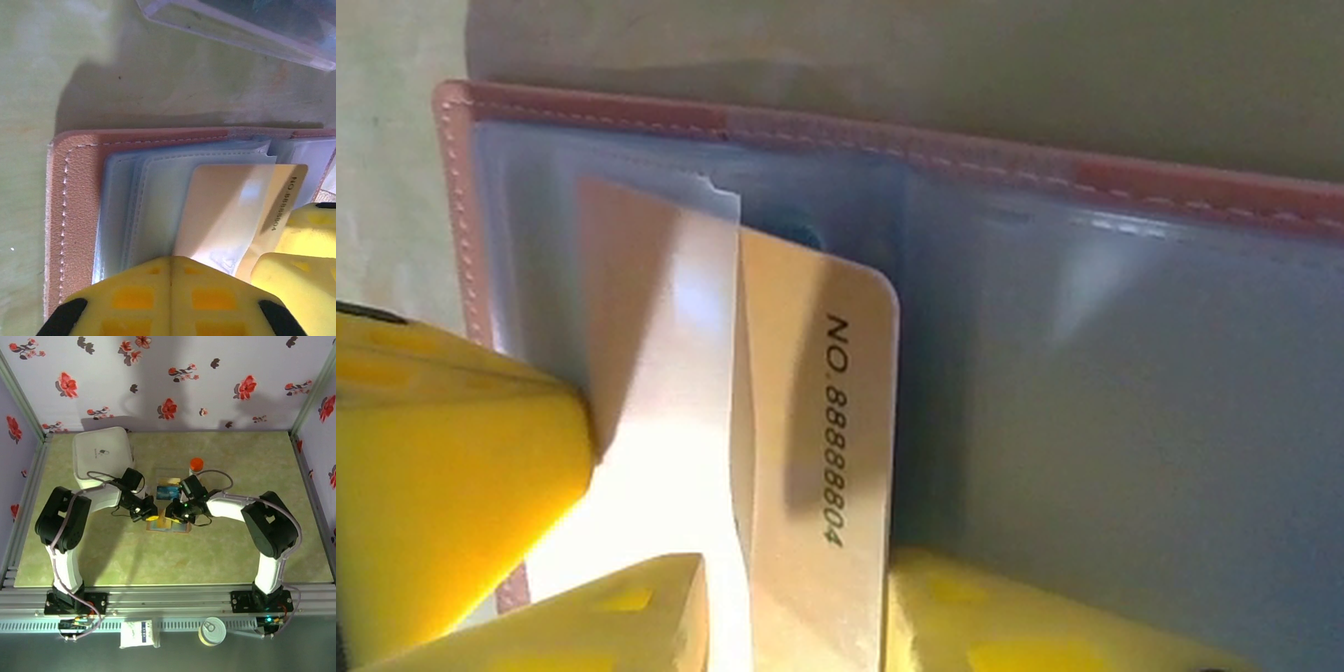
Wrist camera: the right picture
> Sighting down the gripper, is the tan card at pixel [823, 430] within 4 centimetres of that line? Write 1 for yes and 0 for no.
1
